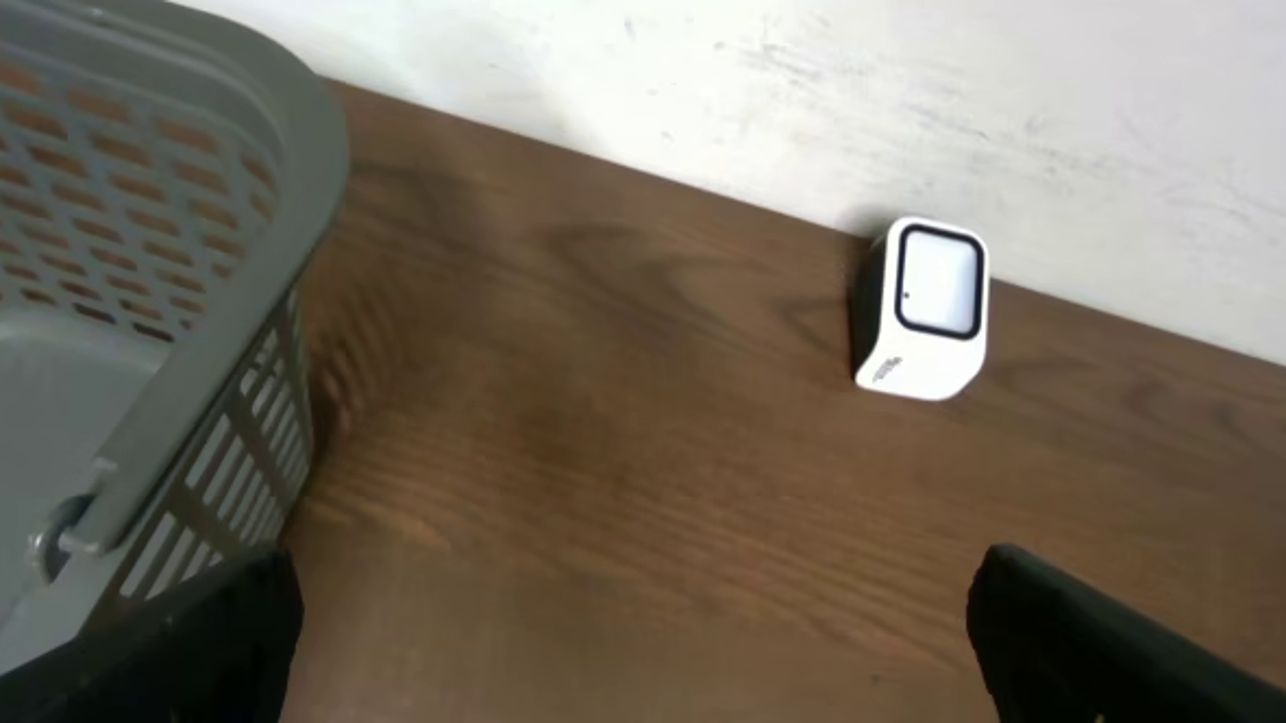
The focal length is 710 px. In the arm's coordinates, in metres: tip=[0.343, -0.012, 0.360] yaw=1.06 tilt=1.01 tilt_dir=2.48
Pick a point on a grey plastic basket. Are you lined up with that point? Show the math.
Grey plastic basket: at (138, 155)
Where the gripper would land if lowered straight down: (476, 710)
Gap right in the image ≈ -0.195 m
Gap up in the image ≈ 0.222 m
Image right, in the arm's axes = (cos(yaw), sin(yaw)) = (cos(1.06), sin(1.06)) = (0.489, 0.872)
Image up, in the arm's axes = (-sin(yaw), cos(yaw)) = (-0.872, 0.489)
Move = gap right × image right + gap up × image up = -0.195 × (0.489, 0.872) + 0.222 × (-0.872, 0.489) = (-0.289, -0.061) m
New position = tip + move = (0.343, -0.012) + (-0.289, -0.061) = (0.054, -0.073) m
Length of the move = √((-0.289)² + (-0.061)²) = 0.295 m
Lined up (within 0.02 m)? 0.295 ≥ 0.02, so no
